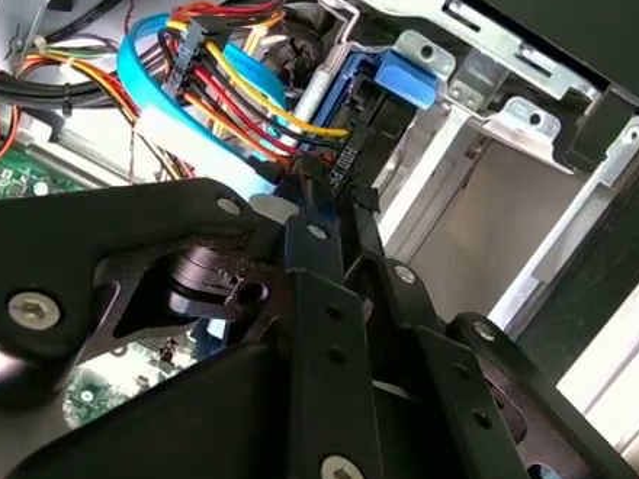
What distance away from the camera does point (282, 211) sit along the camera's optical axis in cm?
13.2

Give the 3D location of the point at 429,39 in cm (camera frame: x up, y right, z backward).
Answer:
(5.5, 3.0, -16.0)

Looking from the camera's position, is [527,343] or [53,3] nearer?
[527,343]

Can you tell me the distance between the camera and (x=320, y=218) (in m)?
0.132

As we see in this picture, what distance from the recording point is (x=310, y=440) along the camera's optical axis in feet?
0.217

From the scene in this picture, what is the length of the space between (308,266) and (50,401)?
5.3 centimetres

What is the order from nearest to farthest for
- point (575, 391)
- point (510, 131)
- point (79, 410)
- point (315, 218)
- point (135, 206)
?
point (135, 206) < point (315, 218) < point (510, 131) < point (79, 410) < point (575, 391)

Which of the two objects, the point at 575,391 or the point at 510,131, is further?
the point at 575,391

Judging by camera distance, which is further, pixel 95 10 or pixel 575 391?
pixel 575 391

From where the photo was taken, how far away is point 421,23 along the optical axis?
15.8 centimetres

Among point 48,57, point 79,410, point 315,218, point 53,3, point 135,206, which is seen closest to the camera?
point 135,206

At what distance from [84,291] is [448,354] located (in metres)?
0.059

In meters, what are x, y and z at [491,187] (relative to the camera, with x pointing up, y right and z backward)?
(0.024, 0.081, -0.276)

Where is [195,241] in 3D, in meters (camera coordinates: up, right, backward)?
(0.000, -0.022, -0.102)

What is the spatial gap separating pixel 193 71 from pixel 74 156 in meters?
0.201

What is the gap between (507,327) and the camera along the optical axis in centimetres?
17.5

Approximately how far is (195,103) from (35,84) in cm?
13.7

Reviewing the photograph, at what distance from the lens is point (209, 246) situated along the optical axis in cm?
10.6

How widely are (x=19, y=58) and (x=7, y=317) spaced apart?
0.229 metres

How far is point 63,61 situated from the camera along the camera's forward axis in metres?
0.260

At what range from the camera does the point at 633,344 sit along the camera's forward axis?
0.379m

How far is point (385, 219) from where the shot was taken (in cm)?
18.0
